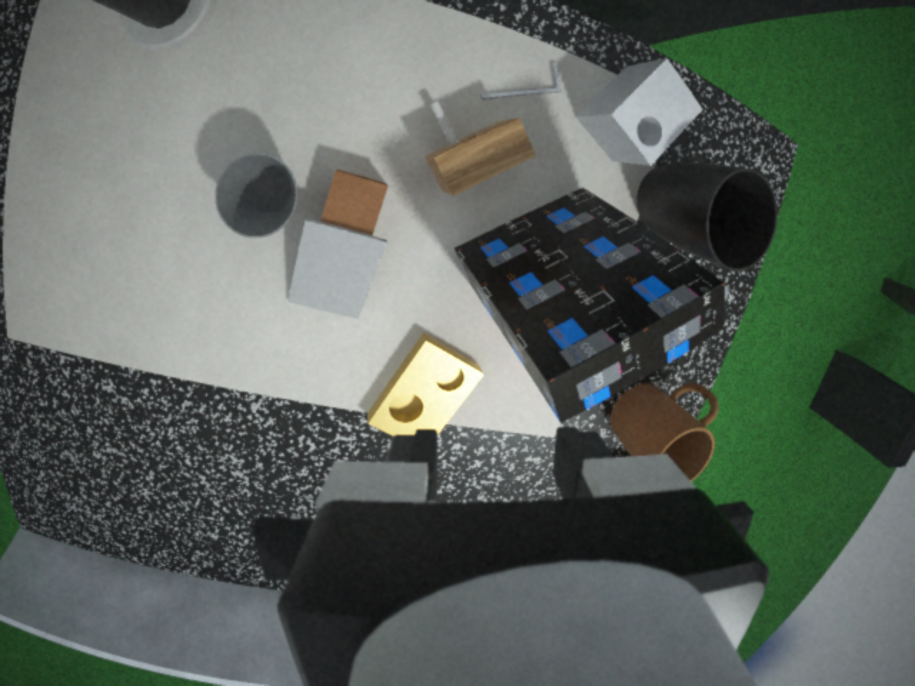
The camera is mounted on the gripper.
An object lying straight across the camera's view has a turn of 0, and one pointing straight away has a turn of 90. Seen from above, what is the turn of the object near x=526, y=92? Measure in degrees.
approximately 9°
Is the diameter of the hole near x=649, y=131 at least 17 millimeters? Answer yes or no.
yes
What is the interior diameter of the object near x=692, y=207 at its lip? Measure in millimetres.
approximately 88 millimeters
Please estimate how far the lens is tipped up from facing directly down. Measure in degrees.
approximately 26°
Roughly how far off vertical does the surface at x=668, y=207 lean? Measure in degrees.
approximately 3°
